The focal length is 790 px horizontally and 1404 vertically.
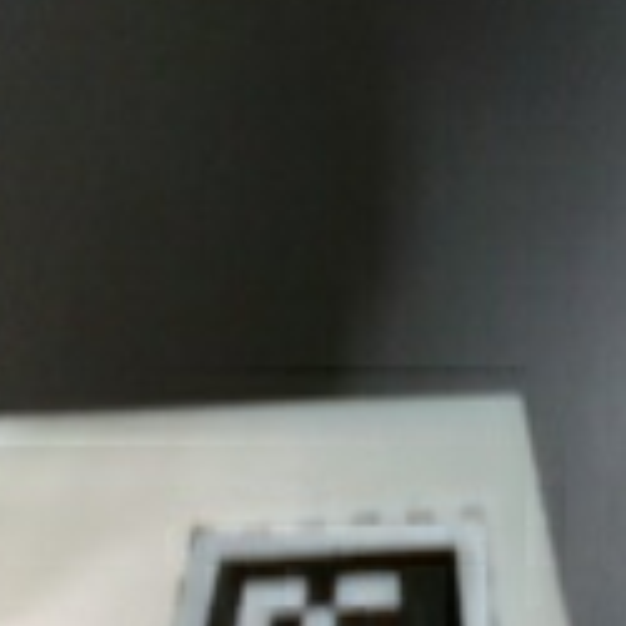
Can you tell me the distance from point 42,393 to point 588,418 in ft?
0.274

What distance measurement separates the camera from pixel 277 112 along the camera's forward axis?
0.115 m

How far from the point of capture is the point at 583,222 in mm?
115

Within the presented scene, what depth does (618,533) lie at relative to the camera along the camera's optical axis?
12.3 centimetres

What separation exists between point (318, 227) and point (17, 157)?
42mm

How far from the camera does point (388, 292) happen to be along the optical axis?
4.68 inches

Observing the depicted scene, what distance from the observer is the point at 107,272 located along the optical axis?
121 mm

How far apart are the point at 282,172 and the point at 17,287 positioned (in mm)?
40

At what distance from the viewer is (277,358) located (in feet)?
0.399

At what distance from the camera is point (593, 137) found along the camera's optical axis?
4.43 inches

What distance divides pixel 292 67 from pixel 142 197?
0.024 m

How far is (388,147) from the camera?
0.115 m

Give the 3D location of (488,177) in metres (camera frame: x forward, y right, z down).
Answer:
(0.115, 0.026, -0.011)

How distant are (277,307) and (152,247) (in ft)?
0.061

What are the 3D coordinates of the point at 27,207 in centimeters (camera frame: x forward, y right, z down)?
(12.0, -4.0, -0.8)

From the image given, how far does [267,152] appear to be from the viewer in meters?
0.116

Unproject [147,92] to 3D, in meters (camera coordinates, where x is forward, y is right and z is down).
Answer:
(0.116, -0.023, -0.017)

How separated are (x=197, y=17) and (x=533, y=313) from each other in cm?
5.4
